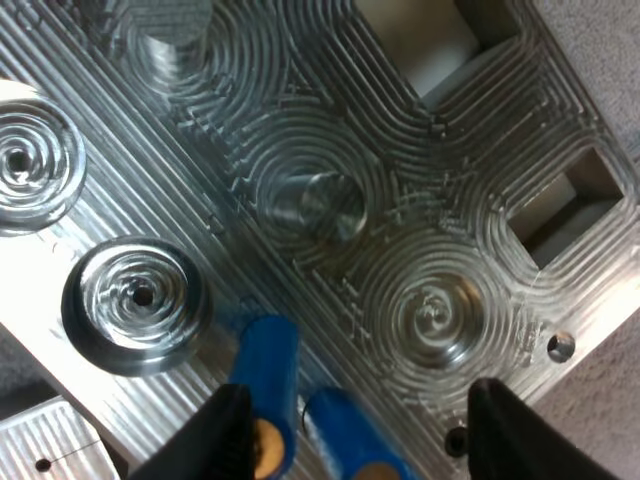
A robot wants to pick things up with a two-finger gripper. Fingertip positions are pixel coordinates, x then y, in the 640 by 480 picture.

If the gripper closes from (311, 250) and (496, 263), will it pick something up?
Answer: No

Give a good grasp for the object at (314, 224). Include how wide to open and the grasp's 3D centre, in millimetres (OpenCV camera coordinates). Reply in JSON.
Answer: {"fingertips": [[289, 270], [321, 134]], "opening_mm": 39, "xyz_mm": [-6, -13, 168]}

